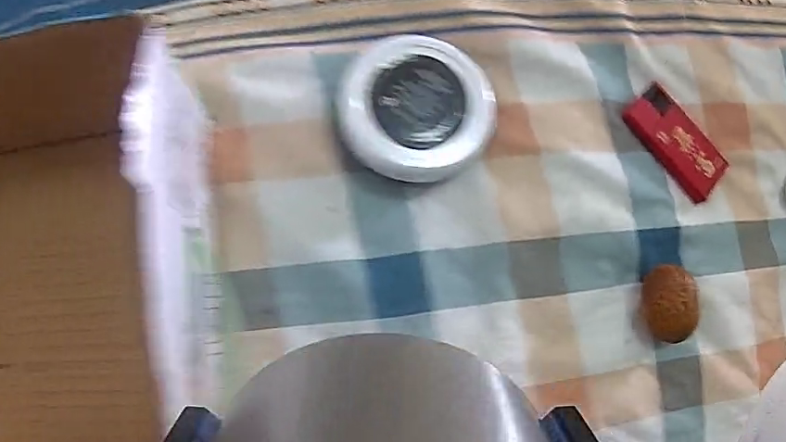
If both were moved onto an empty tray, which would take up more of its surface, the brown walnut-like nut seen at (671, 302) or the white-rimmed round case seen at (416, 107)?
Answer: The white-rimmed round case
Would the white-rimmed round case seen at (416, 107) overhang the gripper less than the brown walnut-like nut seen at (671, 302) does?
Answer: No
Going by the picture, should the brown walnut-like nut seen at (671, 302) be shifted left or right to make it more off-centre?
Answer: Right
